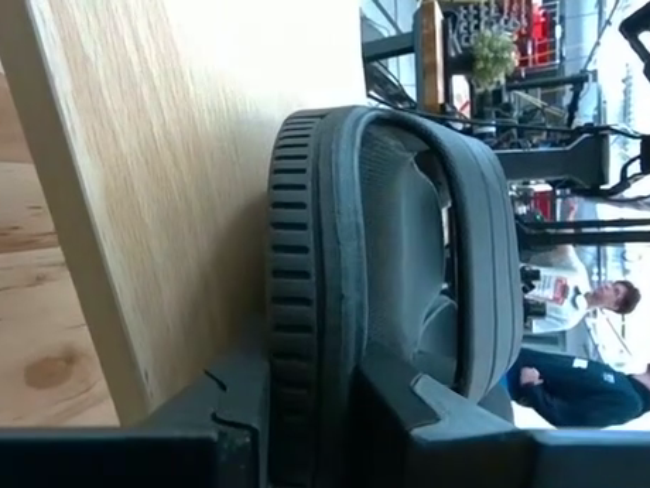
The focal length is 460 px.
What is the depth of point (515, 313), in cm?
12.6
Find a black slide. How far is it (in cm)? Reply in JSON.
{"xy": [361, 290], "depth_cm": 8.5}
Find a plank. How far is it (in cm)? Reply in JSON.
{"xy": [158, 84], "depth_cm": 10.6}
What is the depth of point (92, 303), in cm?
9.7
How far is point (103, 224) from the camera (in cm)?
9.2
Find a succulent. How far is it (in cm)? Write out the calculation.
Position in the image: (495, 51)
Edges: (495, 30), (495, 86)
Span in the image = 86 − 30 = 56 px
Real span ≈ 18.1 cm
Distance from the camera = focal length × real span ÷ span in the image = 460 × 18.1 ÷ 56 = 148.7 cm
